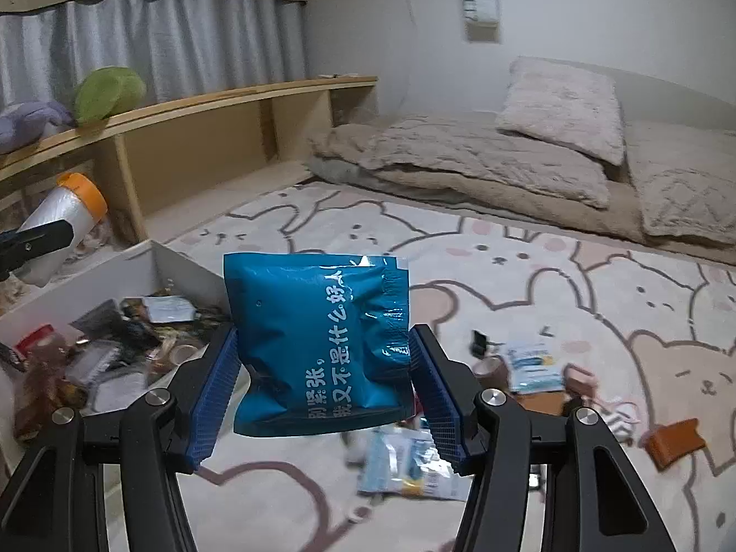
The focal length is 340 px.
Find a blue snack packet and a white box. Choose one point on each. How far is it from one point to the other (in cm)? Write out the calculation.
Blue snack packet: at (320, 323), depth ~ 10.4 cm
White box: at (139, 271), depth ~ 46.8 cm
Gap in the image plane ~ 28.4 cm
Depth gap = 46.8 - 10.4 = 36.4 cm
Distance = sqrt(gap in the image plane**2 + depth gap**2) = sqrt(28.4**2 + 36.4**2) = 46.2 cm
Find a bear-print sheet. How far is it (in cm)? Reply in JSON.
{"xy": [255, 485], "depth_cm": 25.8}
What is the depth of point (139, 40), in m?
0.778
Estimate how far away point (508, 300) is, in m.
0.476
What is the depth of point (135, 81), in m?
0.539
